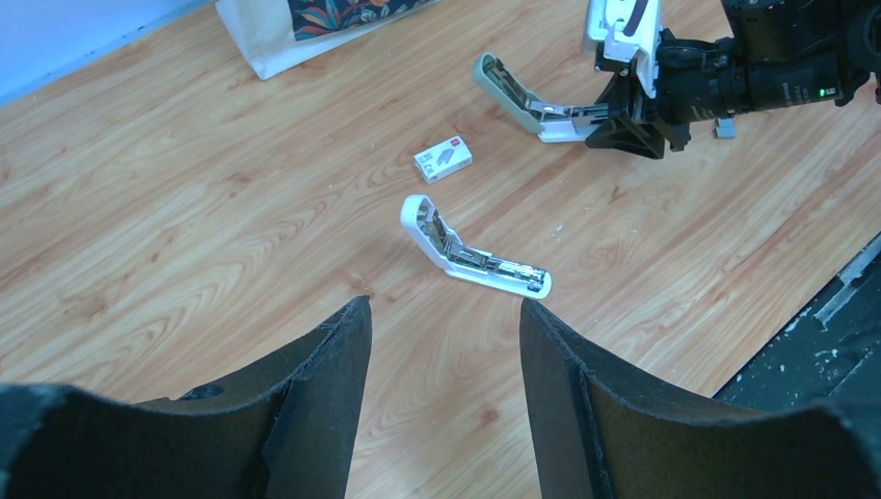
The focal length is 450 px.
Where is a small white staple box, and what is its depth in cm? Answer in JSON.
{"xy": [442, 160], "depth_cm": 46.9}
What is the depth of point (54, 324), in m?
0.42
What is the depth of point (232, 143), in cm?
49.0
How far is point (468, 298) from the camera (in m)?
0.44
